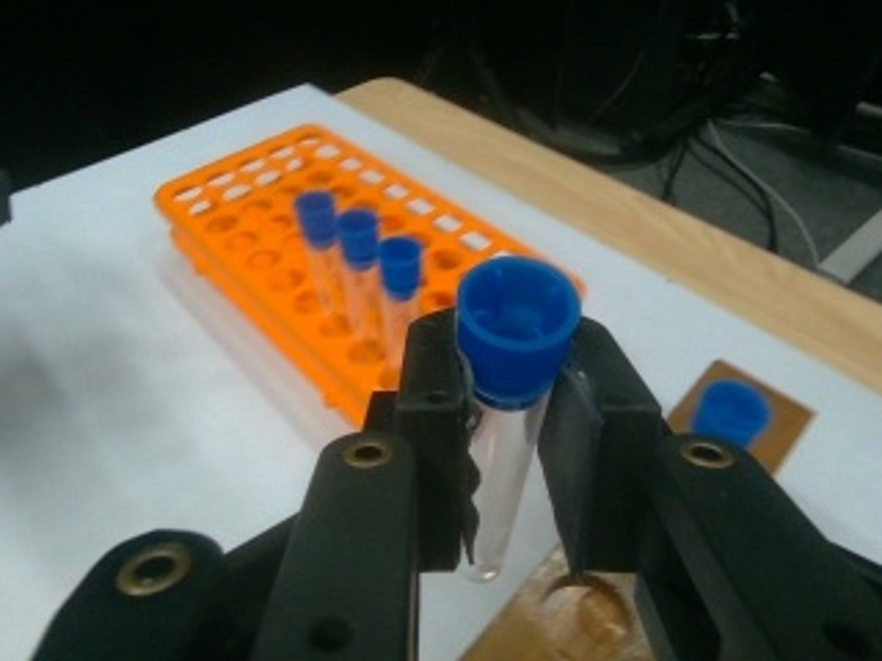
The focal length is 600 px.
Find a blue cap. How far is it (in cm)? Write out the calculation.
Pixel: (519, 307)
Edges: (519, 257), (519, 406)
Size in pixels = 406 - 257 = 149 px
Physical size: about 2.1 cm
Depth = focal length * physical size / size in pixels = 600 * 2.1 / 149 = 8.5 cm
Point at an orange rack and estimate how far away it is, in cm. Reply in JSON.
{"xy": [227, 202], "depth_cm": 35.3}
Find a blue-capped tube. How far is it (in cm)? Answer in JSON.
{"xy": [401, 252], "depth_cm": 20.4}
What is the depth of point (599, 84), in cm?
149.8
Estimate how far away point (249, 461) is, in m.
0.284
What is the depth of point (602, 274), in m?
0.372
